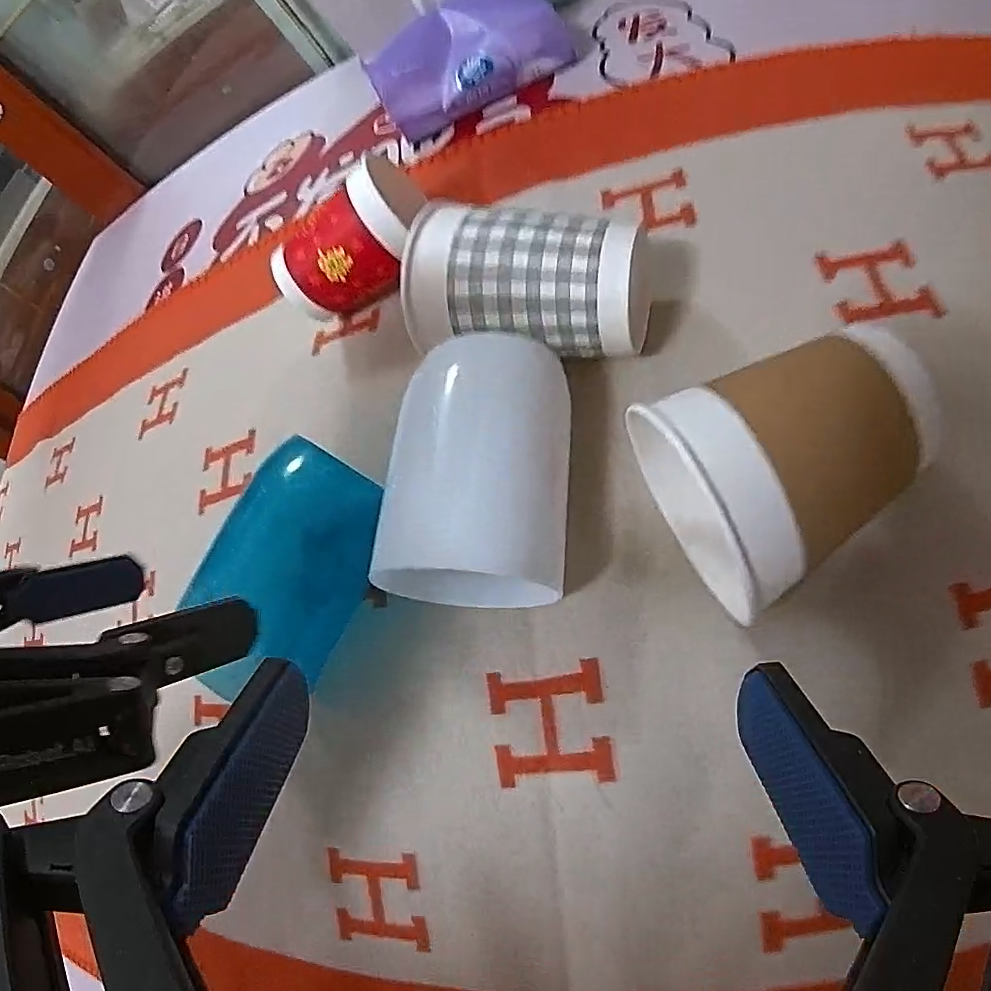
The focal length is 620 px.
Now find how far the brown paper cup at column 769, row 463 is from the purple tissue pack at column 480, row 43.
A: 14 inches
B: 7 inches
A
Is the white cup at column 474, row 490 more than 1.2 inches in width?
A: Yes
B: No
A
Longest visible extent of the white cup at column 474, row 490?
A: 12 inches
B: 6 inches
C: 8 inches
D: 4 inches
D
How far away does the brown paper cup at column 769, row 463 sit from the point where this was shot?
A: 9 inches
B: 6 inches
B
